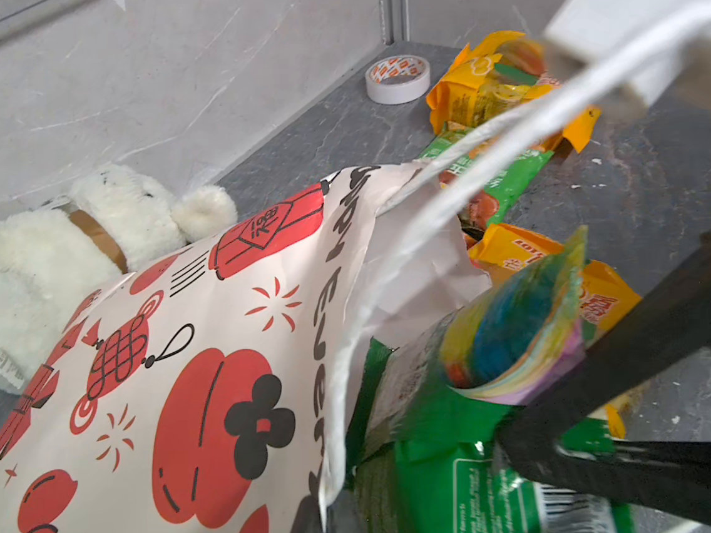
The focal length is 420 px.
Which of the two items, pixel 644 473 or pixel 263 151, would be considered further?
pixel 263 151

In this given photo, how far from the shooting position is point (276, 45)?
1.965ft

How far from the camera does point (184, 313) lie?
0.19 metres

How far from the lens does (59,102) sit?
409 mm

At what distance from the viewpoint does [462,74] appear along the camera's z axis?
0.49 metres

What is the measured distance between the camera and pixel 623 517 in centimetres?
10.8

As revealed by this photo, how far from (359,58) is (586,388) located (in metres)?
0.73

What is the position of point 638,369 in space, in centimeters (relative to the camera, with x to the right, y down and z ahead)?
(6.6, 2.3, 10.2)

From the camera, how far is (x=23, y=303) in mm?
310

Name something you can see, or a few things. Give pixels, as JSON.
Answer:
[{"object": "green snack packet", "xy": [455, 514]}]

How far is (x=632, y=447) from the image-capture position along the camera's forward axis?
0.393 feet

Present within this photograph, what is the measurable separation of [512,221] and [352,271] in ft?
1.11

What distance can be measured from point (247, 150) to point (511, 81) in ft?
1.15

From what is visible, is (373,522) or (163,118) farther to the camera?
(163,118)

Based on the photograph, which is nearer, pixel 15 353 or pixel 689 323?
pixel 689 323

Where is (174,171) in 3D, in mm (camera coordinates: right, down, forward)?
(-235, -114, 531)

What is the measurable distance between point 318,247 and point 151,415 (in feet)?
0.30

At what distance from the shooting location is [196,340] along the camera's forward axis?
6.73 inches
